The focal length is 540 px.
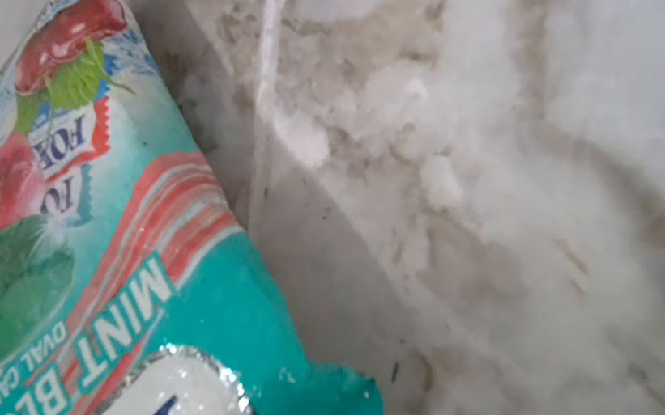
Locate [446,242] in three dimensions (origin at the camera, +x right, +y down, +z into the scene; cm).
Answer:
(2.3, 0.7, 11.1)

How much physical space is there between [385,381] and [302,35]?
8.1cm

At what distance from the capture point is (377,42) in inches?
5.04

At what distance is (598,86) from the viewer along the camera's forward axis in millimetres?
103

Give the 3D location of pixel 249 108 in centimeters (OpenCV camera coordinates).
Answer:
(-2.2, -2.4, 14.3)

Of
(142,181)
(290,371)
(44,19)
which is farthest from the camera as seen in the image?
(44,19)

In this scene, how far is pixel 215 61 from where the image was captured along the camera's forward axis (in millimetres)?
151

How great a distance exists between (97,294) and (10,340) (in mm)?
33

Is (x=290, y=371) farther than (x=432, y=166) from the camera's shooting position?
No

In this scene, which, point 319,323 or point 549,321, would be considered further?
point 319,323

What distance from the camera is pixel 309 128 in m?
0.133

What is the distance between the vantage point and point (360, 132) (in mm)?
126

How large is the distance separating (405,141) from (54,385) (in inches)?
3.65

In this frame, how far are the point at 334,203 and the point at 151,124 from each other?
0.044 m

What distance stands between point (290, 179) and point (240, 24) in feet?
0.149

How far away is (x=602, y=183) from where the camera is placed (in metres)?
0.100

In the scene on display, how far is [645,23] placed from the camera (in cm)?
10.1

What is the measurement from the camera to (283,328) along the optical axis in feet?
0.321

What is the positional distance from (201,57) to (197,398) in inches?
3.61

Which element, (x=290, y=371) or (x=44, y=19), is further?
(x=44, y=19)

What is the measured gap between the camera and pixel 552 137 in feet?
0.346

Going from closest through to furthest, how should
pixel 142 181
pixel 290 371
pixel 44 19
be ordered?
pixel 290 371 → pixel 142 181 → pixel 44 19

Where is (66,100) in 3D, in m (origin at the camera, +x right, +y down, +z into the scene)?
(-0.064, -0.024, 0.131)
